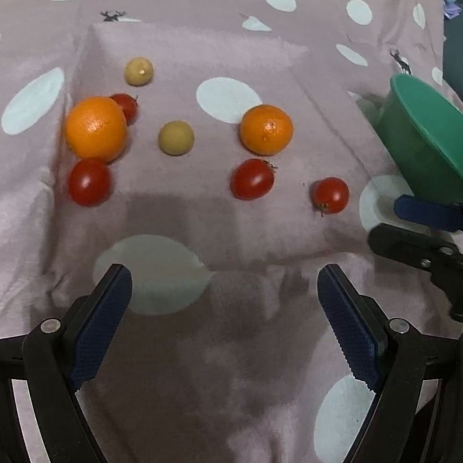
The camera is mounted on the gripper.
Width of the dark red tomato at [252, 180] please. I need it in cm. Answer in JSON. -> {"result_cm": 3.1}
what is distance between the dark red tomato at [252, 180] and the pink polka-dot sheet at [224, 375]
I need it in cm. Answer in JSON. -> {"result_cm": 12.5}
